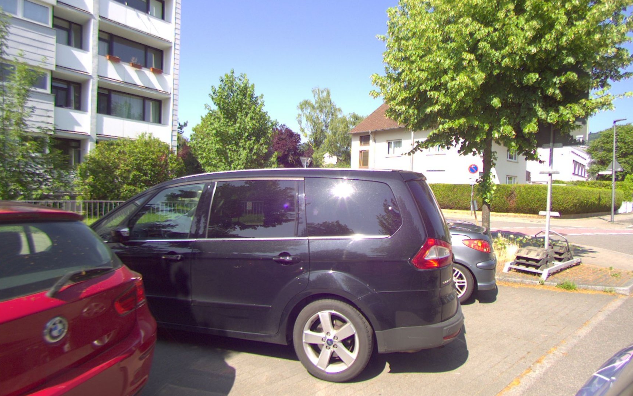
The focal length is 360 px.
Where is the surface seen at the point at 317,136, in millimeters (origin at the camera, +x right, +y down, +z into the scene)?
(182, -8913, 54414)

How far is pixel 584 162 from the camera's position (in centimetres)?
4980

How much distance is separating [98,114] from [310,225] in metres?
17.7

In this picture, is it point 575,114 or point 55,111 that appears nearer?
point 575,114

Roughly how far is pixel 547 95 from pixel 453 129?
182cm

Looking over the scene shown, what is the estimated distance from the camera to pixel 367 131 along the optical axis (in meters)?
35.4

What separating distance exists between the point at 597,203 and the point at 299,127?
132ft

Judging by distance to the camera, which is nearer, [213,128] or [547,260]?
[547,260]

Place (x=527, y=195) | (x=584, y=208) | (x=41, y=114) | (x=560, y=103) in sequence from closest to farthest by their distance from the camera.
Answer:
(x=560, y=103)
(x=41, y=114)
(x=527, y=195)
(x=584, y=208)

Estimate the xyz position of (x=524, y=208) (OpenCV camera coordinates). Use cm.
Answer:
(1210, 60, 2136)

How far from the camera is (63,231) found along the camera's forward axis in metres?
2.03

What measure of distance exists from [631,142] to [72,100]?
63.0 metres

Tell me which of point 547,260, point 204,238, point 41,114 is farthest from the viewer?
point 41,114

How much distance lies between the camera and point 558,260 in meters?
7.09

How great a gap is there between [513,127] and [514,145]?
2.05ft

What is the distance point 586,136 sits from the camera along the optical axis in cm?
682

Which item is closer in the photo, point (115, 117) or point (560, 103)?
point (560, 103)

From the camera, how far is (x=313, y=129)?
54305 mm

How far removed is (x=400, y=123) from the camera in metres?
8.63

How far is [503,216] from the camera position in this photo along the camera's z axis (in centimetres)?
2119

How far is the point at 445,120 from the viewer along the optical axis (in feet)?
23.9

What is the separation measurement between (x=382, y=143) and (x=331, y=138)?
18265 millimetres

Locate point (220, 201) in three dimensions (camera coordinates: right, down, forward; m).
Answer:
(-0.88, 0.03, 3.35)
